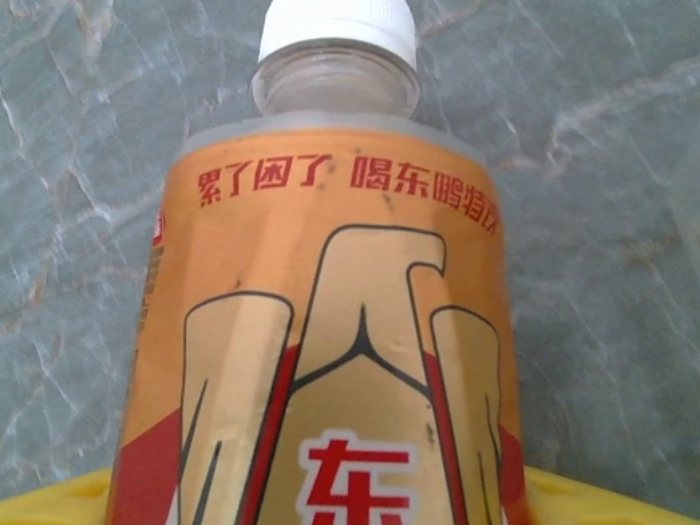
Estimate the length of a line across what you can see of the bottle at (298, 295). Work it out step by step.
Actual span ≈ 5.0 cm
Edges: (145, 295), (505, 295)
Span in the image = 505 − 145 = 360 px
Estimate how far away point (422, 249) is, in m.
0.07
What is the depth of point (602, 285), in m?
0.10
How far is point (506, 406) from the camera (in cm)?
6.9
